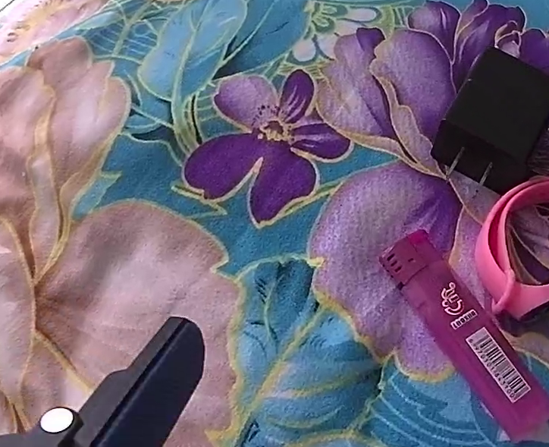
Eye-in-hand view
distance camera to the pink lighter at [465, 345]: 13.5 centimetres
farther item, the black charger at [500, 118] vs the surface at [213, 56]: the surface at [213, 56]
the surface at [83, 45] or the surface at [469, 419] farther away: the surface at [83, 45]
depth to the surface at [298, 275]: 16.3 centimetres
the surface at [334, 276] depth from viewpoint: 16.0 centimetres
